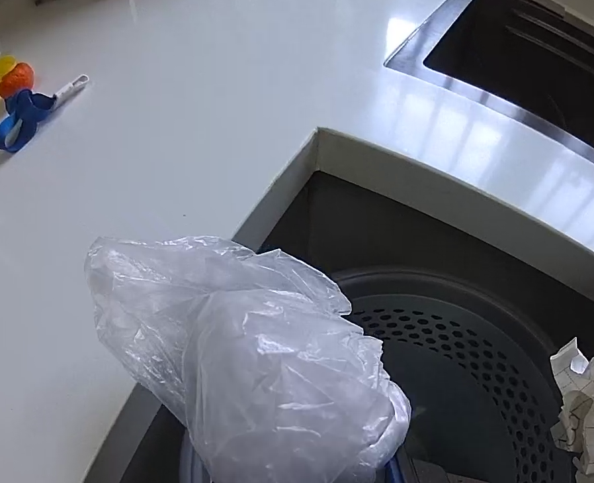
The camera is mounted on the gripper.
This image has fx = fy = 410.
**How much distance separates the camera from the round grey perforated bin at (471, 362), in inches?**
~11.7 in

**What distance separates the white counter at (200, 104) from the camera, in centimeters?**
~25.4 cm

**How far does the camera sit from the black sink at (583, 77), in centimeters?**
~47.9 cm

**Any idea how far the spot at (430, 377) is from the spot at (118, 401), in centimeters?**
~28.9 cm

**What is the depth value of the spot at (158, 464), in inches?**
~7.7 in

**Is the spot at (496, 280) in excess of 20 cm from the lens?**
Yep

